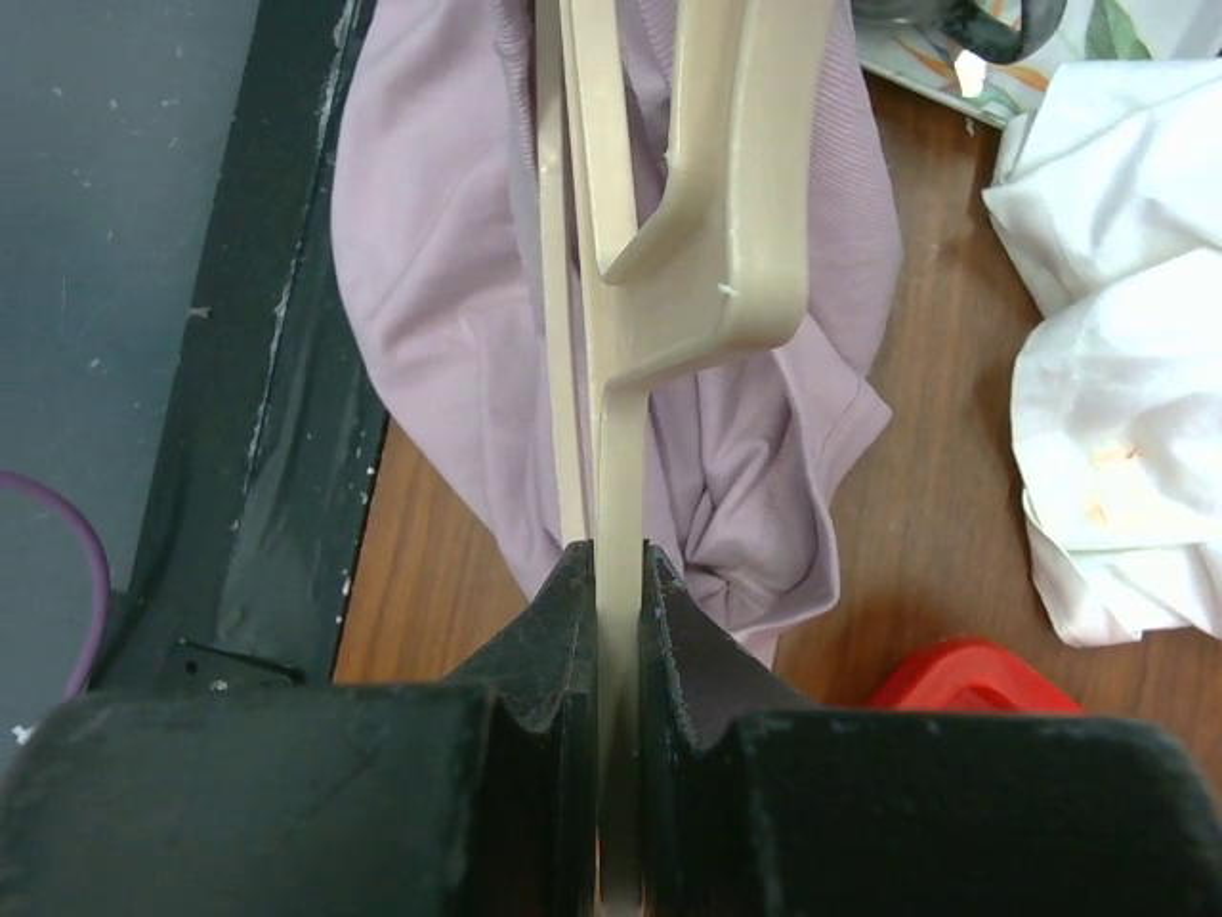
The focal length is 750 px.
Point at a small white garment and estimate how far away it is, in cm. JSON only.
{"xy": [1104, 195], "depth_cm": 26.4}
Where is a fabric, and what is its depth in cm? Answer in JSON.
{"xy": [434, 211], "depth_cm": 32.5}
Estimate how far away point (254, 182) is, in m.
0.36
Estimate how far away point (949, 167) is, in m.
0.32
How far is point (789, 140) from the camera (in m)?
0.06
